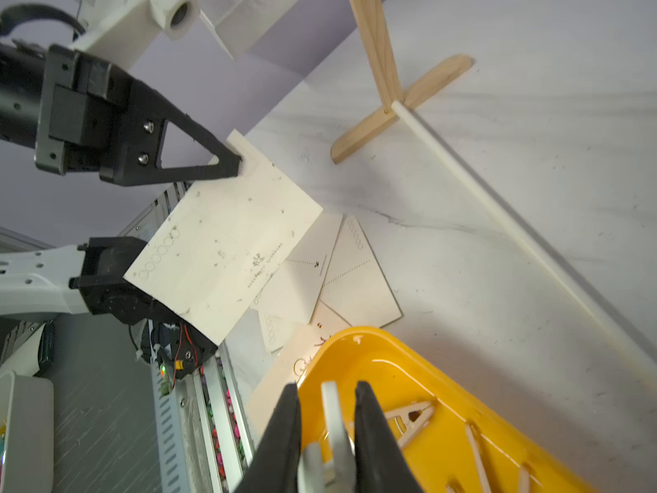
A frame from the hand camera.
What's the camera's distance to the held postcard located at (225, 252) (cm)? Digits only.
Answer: 23
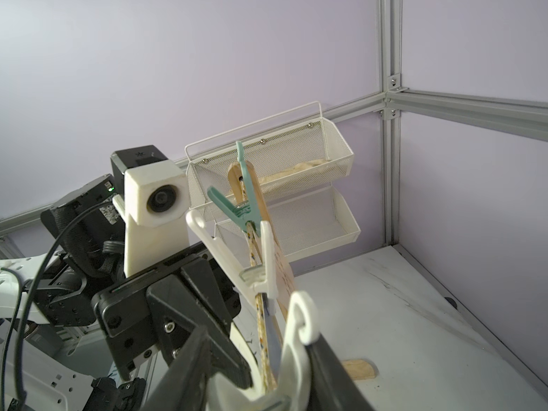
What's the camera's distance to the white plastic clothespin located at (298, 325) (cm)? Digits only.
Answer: 8
